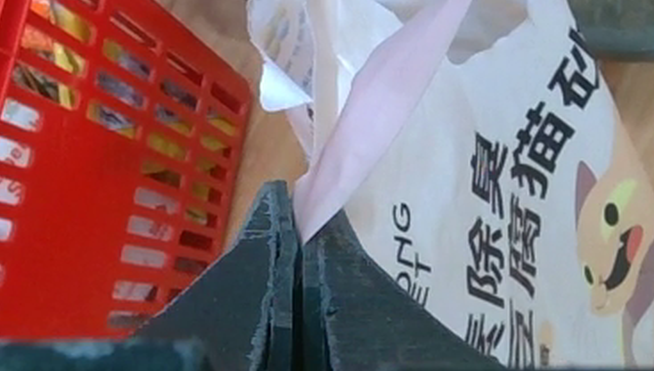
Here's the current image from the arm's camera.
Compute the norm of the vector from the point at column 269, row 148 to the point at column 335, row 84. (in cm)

33.7 cm

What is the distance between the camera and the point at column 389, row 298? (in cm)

9.6 cm

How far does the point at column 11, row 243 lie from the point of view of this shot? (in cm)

31.3 cm

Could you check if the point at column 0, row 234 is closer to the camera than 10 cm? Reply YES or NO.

NO

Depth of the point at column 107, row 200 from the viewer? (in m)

0.368 m

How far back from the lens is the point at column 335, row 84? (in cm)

15.4 cm

